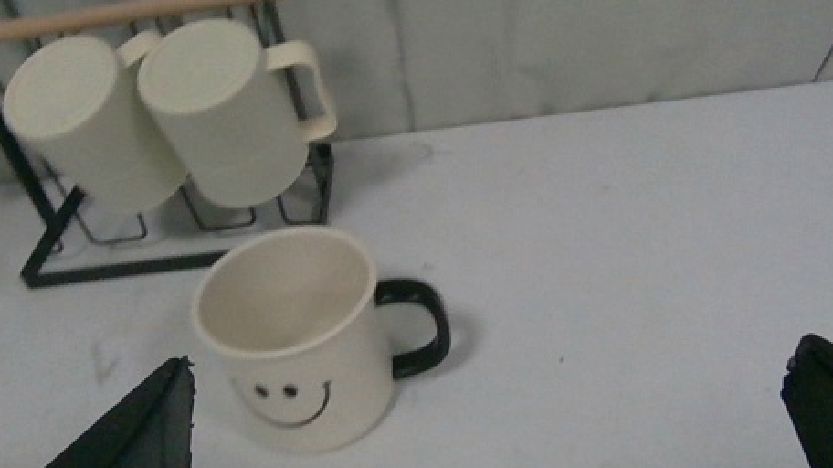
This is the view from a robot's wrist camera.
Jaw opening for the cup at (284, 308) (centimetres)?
about 10.3 centimeters

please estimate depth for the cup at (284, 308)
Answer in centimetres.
about 42.1 centimeters

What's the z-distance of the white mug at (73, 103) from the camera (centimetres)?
about 41.7 centimeters

